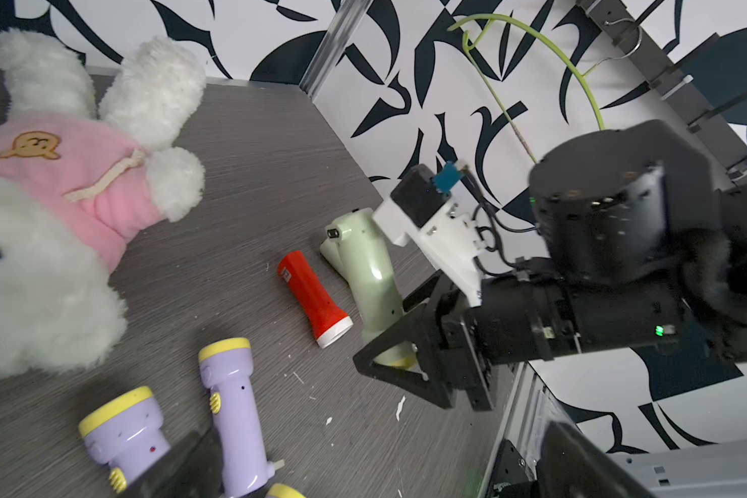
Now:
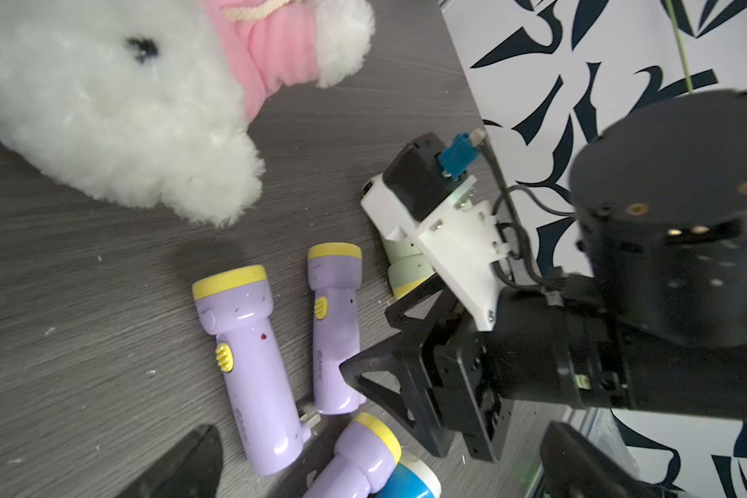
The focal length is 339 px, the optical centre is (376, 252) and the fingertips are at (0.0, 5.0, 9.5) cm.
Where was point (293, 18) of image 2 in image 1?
[129, 182]
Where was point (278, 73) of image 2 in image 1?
[129, 224]
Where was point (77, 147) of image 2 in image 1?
out of view
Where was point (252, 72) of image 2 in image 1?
[104, 231]
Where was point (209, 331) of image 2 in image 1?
[100, 461]
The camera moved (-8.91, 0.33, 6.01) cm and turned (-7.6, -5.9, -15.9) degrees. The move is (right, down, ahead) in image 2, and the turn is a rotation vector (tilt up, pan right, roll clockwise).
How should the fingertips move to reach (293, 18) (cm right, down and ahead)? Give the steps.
Same point in image 1: (129, 182)
Lens distortion: small
Without the rotation = (129, 182) rotated by (7.6, 5.9, 15.9) degrees = (202, 80)
Shift in x = 202 - 293 = -91 px
Pixels from centre = 202 - 376 = -174 px
Depth = (focal length × move right - pixels from centre × move ahead) / shift = (339 × (-8.91) - (-174) × 6.01) / (-91) = (-3020.49 - (-1045.74)) / (-91) = -1974.75 / (-91) = 21.7 cm
Right of the camera ≈ -5.3 cm
Down from the camera ≈ -14.1 cm
Offset = (right, down, depth) - fingertips = (-5.3, -14.1, 21.7) - (0.0, 5.0, 9.5) = (-5.3, -19.1, 12.2) cm
Is that point where the fingertips would close? no
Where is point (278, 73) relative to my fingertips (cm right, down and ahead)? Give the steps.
Same point in image 1: (129, 224)
Lens distortion: small
Without the rotation = (129, 224) rotated by (7.6, 5.9, 15.9) degrees = (194, 121)
Shift in x = 194 - 278 = -84 px
Pixels from centre = 194 - 376 = -182 px
Depth = (focal length × move right - pixels from centre × move ahead) / shift = (339 × (-8.91) - (-182) × 6.01) / (-84) = (-3020.49 - (-1093.82)) / (-84) = -1926.67 / (-84) = 22.9 cm
Right of the camera ≈ -6.7 cm
Down from the camera ≈ -11.4 cm
Offset = (right, down, depth) - fingertips = (-6.7, -11.4, 22.9) - (0.0, 5.0, 9.5) = (-6.7, -16.4, 13.4) cm
Is that point where the fingertips would close? no
